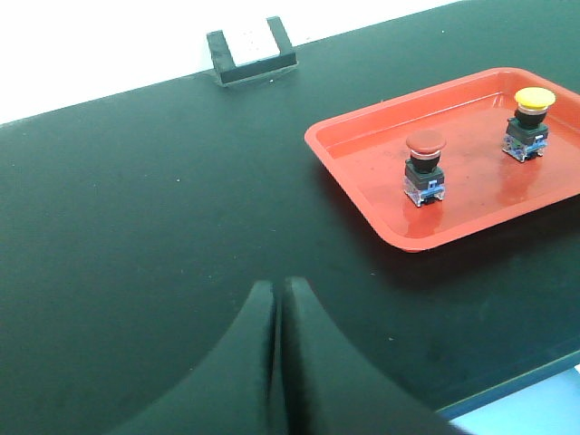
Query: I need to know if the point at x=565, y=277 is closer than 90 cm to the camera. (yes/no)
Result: yes
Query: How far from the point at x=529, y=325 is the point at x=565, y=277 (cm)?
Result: Around 6.5 cm.
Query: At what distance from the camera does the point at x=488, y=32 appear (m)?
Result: The depth is 0.820 m.
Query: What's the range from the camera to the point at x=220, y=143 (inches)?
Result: 26.0 in.
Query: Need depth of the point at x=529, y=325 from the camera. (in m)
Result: Looks like 0.365 m.
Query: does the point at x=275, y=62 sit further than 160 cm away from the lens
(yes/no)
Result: no
